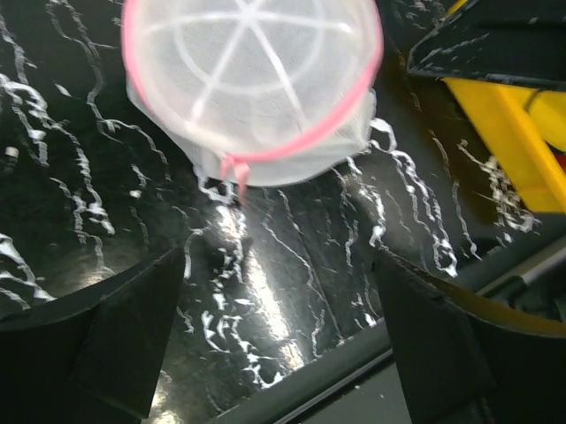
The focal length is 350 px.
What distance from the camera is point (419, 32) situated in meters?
0.36

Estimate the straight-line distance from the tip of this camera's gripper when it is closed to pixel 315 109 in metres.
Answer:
0.11

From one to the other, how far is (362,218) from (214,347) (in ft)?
0.58

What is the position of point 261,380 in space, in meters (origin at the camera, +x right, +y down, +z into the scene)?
(-0.020, 0.142, 0.294)

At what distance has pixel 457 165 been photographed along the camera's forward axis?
0.36m

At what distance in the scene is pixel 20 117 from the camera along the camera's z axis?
255 mm

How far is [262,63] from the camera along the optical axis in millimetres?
203

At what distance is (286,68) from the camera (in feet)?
0.67

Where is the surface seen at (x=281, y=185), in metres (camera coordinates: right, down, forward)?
(-0.002, -0.027, 0.307)

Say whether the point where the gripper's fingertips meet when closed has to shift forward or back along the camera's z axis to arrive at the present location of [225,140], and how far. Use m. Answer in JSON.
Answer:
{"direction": "forward", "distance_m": 0.059}

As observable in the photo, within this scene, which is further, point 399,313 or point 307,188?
point 307,188

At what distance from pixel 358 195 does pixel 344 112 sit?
0.419 ft

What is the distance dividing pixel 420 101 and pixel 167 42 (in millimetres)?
260

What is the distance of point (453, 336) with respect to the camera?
0.08m

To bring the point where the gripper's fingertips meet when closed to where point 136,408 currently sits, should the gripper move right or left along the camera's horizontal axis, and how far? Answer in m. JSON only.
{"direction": "left", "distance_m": 0.044}

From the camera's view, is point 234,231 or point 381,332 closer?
point 234,231

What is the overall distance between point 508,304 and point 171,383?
348 mm

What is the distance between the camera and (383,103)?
34.3cm

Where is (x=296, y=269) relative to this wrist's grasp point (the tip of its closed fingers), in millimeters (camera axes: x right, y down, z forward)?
(13, 30, 159)

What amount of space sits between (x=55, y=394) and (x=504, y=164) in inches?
16.82

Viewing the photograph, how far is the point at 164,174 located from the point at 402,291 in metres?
0.22

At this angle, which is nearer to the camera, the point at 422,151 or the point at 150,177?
the point at 150,177

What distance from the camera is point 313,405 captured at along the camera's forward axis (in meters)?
0.31

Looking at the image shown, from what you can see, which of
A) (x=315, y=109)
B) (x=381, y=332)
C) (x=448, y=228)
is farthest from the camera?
(x=448, y=228)

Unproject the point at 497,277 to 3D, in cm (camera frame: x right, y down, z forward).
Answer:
(24.1, 7.1, 38.6)

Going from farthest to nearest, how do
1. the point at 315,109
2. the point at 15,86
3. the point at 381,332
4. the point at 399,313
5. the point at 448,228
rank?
the point at 448,228
the point at 381,332
the point at 15,86
the point at 315,109
the point at 399,313

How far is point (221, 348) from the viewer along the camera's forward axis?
11.29 inches
